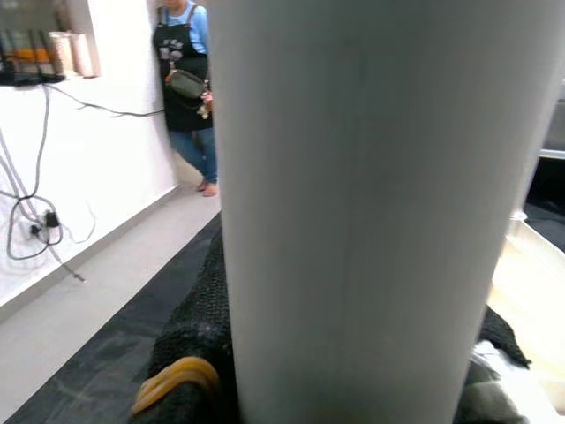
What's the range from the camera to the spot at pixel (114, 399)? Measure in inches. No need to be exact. 12 in
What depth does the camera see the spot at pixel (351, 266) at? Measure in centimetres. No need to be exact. 5 cm
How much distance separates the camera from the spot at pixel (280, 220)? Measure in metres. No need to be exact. 0.05 m
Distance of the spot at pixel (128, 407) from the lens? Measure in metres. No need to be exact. 0.31 m
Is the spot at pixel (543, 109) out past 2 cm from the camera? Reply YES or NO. YES
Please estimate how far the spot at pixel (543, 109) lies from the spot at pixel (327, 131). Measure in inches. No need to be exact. 1 in
